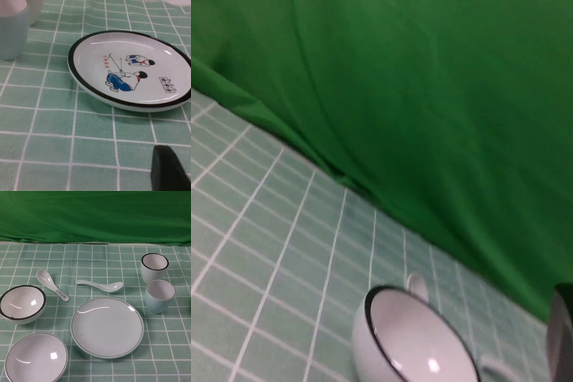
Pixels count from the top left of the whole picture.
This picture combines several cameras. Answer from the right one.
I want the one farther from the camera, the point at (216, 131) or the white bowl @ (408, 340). point at (216, 131)
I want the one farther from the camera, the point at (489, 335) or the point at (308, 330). point at (489, 335)
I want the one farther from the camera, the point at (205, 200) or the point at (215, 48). point at (215, 48)
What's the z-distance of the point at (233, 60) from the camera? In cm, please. 61.6
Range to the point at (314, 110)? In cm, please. 64.0
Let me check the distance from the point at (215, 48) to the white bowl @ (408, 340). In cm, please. 42.8
